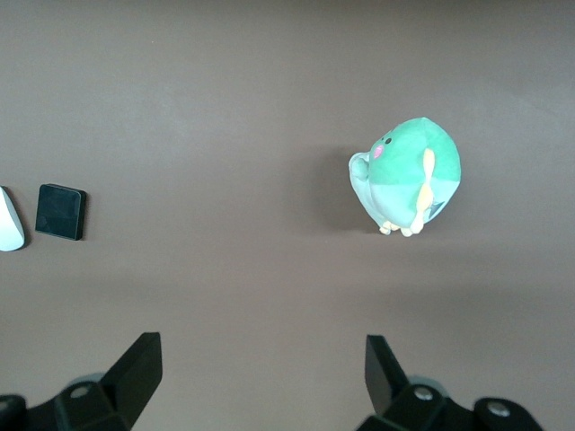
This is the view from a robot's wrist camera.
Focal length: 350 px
Question: Write the position of the green plush dinosaur relative to the camera as x, y, z, in millimeters, using the axes x right, y down, z forward.
Answer: (129, -41, 384)

Question: Estimate the offset from the camera to the white mouse in millimeters, expressed along x right, y down, z forward.
Answer: (-476, 17, 588)

